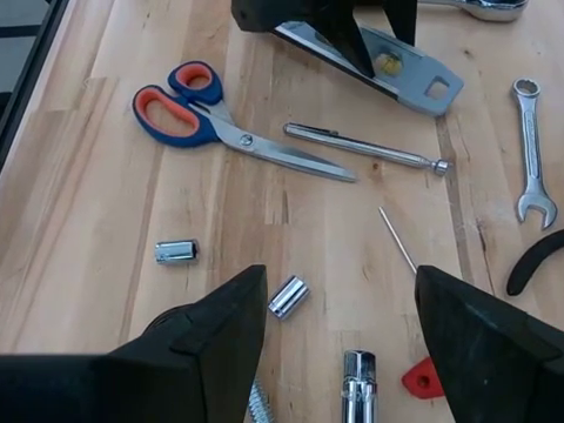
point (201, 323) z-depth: 7.0 cm
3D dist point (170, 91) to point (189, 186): 10.4 cm
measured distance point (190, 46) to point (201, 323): 35.8 cm
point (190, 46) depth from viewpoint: 37.1 cm
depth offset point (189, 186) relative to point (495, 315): 23.0 cm
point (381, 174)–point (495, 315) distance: 21.9 cm
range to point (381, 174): 28.2 cm
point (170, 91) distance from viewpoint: 34.8 cm
